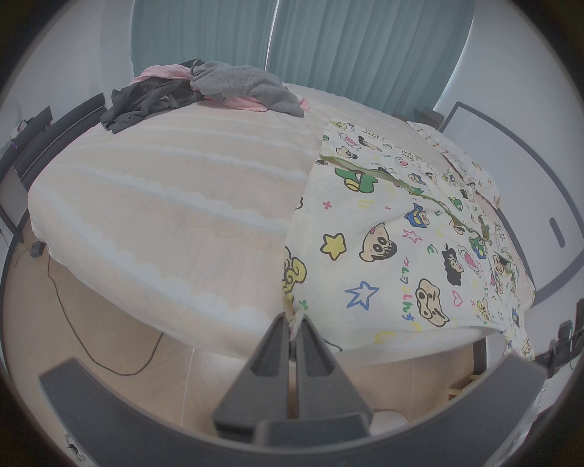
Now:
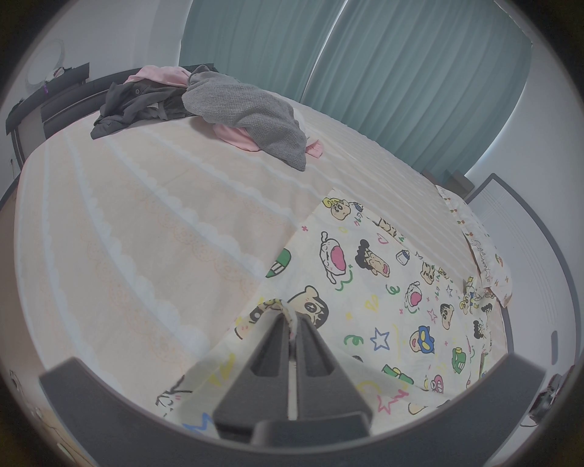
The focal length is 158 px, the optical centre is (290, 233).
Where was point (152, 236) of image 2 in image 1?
[238, 147]
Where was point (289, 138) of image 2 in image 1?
[287, 98]
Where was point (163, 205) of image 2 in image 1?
[232, 137]
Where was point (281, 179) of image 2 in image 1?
[294, 121]
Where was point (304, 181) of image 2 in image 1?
[308, 121]
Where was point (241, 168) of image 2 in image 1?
[265, 119]
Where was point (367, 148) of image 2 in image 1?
[339, 101]
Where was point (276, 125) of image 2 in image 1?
[276, 90]
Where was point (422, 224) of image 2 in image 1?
[398, 142]
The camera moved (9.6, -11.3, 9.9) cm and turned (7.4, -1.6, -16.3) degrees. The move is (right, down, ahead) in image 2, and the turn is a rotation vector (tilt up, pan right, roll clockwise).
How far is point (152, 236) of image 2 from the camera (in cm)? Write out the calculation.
In image 1: (238, 147)
Lens distortion: too large to triangulate
Depth by eye: about 11.9 cm
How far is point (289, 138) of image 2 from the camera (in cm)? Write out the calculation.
In image 1: (287, 98)
Lens distortion: too large to triangulate
Depth by eye: about 27.2 cm
